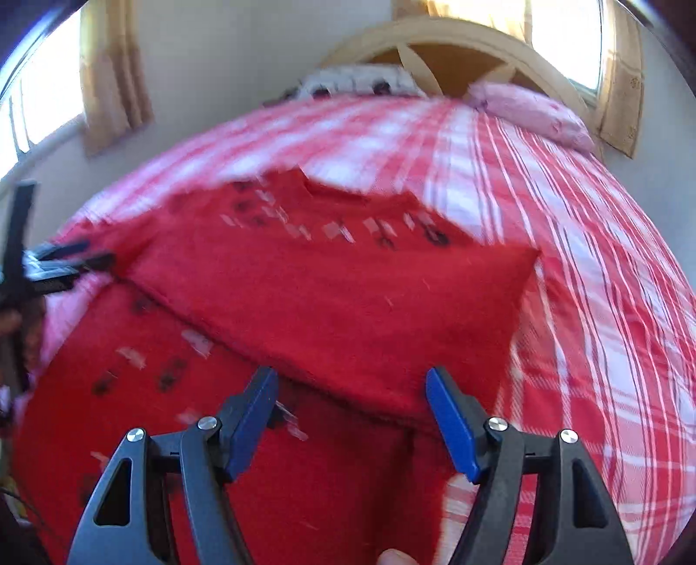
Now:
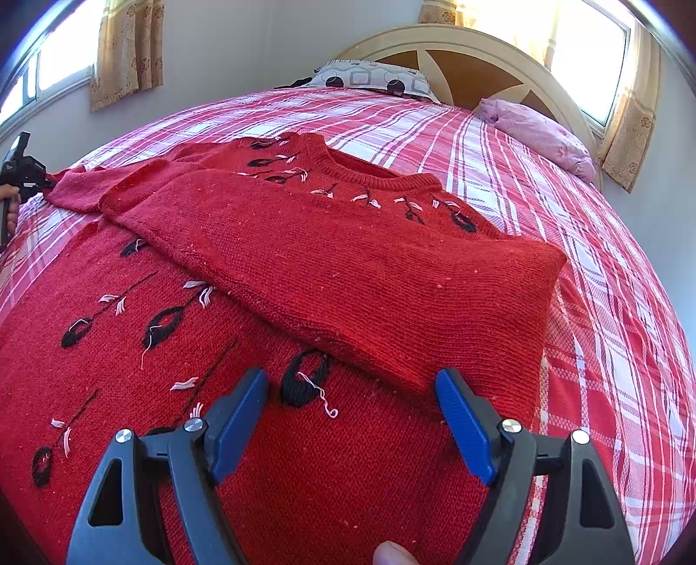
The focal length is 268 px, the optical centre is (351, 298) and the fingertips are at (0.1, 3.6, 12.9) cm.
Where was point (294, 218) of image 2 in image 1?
[269, 266]
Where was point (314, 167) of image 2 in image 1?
[292, 203]
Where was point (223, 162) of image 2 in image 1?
[211, 211]
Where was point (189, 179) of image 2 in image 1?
[181, 233]
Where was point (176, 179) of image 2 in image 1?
[171, 234]
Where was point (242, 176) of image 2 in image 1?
[227, 225]
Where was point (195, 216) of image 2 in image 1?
[189, 271]
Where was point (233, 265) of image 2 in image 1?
[222, 317]
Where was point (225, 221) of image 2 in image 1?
[214, 273]
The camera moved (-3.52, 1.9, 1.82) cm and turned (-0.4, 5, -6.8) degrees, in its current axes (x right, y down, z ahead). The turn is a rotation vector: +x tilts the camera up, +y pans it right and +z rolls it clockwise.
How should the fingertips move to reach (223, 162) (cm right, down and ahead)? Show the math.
Same point in image 1: (211, 211)
Lens distortion: too large to triangulate
Depth ≈ 23.9 cm
Right of the camera ≈ -13.8 cm
Down from the camera ≈ -14.8 cm
From the fingertips = (right, down, depth) − fingertips = (-13.8, -14.8, 23.9) − (0.1, 3.6, 12.9) = (-13.9, -18.4, 11.0) cm
If I closed now, would that point be between the fingertips? no
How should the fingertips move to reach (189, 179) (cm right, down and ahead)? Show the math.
Same point in image 1: (181, 233)
Lens distortion: large, but it mostly cancels out here
Corrected for the turn = (181, 233) rotated by (0.4, -5, 6.8) degrees = (156, 205)
Disparity in x = 156 − 189 = -33 px
Pixels from centre = 156 − 351 = -195 px
Depth = (focal length × move right − pixels from centre × move ahead) / disparity = (268 × (-3.52) − (-195) × 1.82) / (-33) = (-943.36 − (-354.9)) / (-33) = -588.46 / (-33) = 17.8 cm
Right of the camera ≈ -13.6 cm
Down from the camera ≈ -10.1 cm
From the fingertips = (right, down, depth) − fingertips = (-13.6, -10.1, 17.8) − (0.1, 3.6, 12.9) = (-13.7, -13.7, 4.9) cm
If I closed now, would that point be between the fingertips? no
